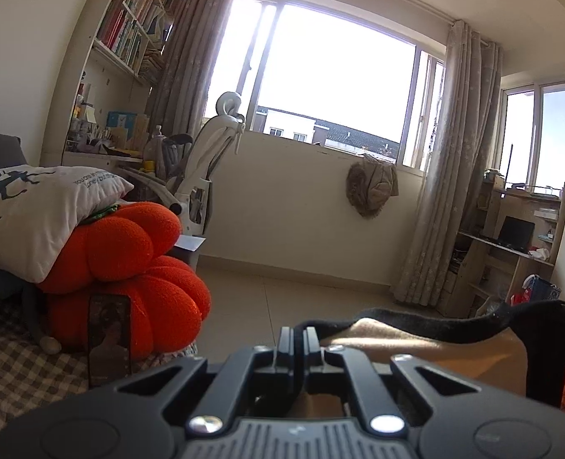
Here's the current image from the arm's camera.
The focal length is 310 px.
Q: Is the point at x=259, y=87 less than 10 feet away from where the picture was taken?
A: yes
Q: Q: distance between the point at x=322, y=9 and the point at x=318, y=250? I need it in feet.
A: ~6.6 feet
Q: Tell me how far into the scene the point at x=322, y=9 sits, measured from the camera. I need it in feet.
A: The camera is 6.8 feet from the point at x=322, y=9.
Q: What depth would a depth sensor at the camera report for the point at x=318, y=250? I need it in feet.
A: Somewhere near 7.8 feet.
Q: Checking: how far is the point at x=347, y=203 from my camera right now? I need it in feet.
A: I'd estimate 7.7 feet.
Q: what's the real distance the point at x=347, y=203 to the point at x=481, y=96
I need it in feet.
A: Somewhere around 5.1 feet.
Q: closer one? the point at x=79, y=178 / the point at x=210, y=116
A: The closer one is the point at x=79, y=178.
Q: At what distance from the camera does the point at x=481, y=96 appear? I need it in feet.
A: Roughly 6.9 feet.
